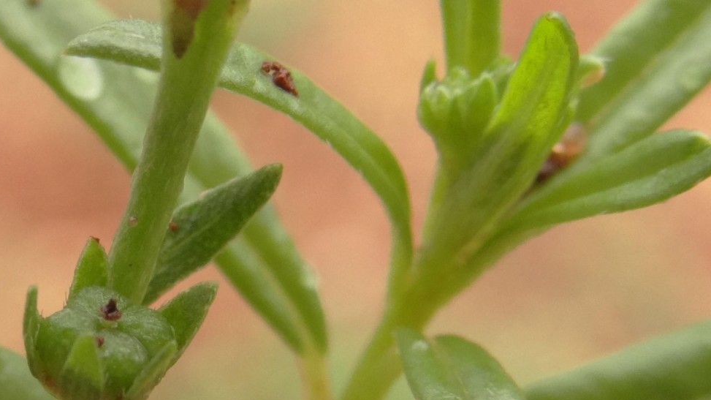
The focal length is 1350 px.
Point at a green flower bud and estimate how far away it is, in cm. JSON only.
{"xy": [100, 351], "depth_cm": 3.3}
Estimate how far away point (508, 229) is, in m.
0.05
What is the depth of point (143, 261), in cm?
3.5
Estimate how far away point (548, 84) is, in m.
0.04
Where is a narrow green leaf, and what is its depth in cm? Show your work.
Pixel: (274, 96)
Opposite edges: (103, 25), (405, 188)
Apparent size = √((405 − 103)² + (188 − 25)²) = 343 px
Actual size ≈ 1.1 cm
Distance from the camera = focal length × actual size / apparent size = 1350 × 1.1 / 343 = 4.3 cm
